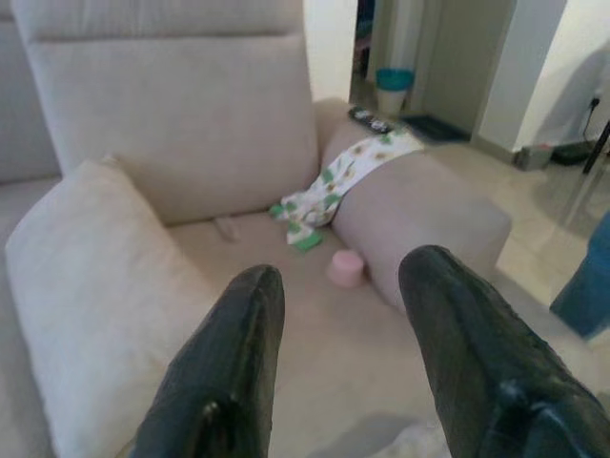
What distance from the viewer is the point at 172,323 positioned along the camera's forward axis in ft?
1.57

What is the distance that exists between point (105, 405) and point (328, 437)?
28.7 cm

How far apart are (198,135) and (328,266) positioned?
1.339ft

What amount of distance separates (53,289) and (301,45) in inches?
28.37

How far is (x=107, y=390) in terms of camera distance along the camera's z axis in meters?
0.45

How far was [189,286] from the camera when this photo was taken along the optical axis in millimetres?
514

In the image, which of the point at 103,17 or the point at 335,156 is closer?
the point at 103,17

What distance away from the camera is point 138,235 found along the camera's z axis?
58.2 centimetres

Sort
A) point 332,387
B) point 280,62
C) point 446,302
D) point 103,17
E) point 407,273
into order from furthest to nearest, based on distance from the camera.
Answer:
point 280,62
point 103,17
point 332,387
point 407,273
point 446,302

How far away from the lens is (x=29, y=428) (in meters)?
0.49

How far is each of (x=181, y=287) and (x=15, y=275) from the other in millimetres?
345

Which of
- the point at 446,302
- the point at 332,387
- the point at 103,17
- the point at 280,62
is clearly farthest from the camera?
the point at 280,62

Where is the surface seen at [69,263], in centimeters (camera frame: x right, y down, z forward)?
(-35.0, 4.4, 56.1)

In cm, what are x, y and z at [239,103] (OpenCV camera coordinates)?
(-14.9, -29.5, 86.4)

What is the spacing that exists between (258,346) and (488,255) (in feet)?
2.45

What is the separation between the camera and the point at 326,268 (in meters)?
0.81

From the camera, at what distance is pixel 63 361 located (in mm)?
482

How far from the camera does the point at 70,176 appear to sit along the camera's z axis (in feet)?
2.35

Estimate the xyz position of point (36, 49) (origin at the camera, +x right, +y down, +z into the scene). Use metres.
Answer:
(-0.504, -0.347, 0.706)

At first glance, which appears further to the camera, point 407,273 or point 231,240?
point 231,240

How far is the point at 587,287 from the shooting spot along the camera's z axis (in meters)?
0.91

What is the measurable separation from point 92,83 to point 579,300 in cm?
121.4

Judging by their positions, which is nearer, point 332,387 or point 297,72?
point 332,387
